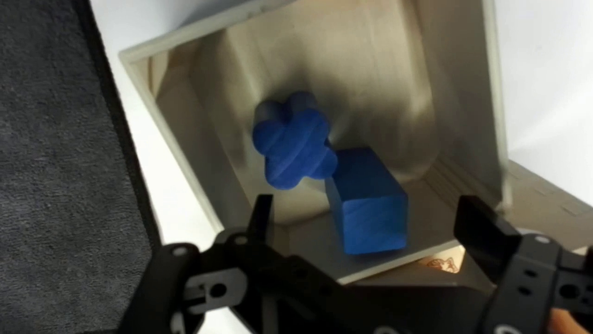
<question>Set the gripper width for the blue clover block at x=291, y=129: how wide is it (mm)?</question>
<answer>34</answer>
